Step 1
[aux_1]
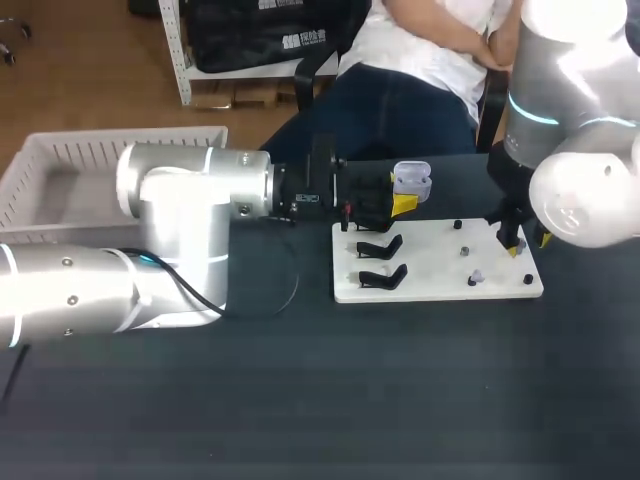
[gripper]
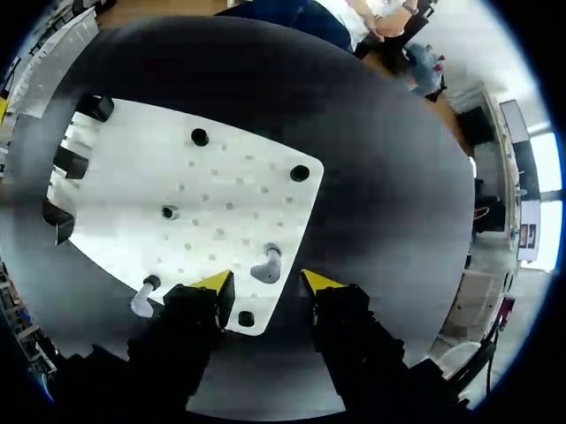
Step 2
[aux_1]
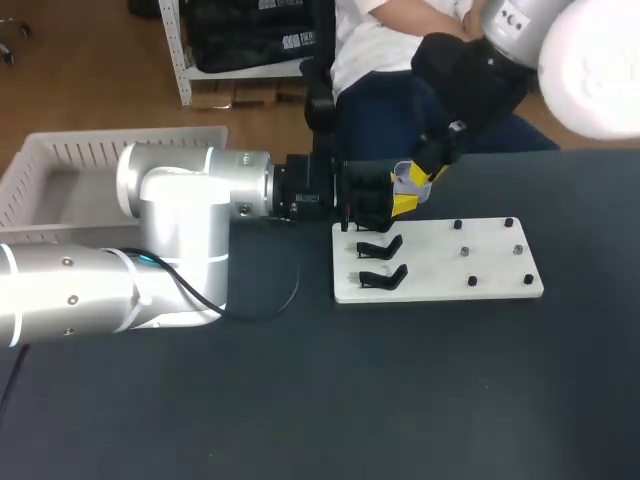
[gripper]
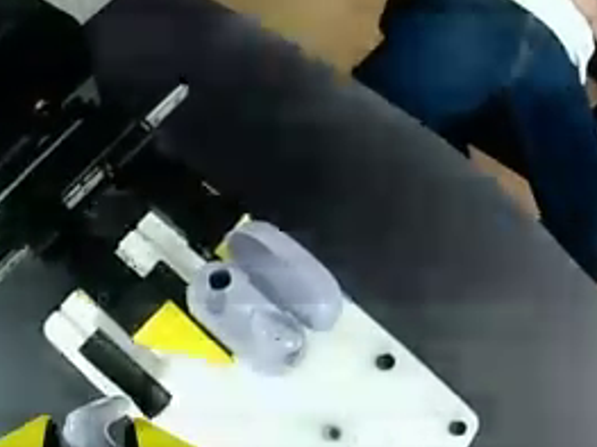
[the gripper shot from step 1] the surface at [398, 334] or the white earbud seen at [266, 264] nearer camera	The white earbud seen at [266, 264]
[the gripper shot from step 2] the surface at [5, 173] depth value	0.160 m
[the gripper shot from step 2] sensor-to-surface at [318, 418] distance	0.309 m
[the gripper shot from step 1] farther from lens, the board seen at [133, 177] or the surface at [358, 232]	The surface at [358, 232]
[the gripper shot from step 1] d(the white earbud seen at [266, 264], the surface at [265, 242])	0.031 m
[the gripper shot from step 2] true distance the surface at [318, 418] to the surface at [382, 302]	0.097 m
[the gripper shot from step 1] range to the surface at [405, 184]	0.171 m
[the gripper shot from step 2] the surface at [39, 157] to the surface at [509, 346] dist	0.368 m
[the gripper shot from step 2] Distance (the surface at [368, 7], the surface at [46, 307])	1.550 m
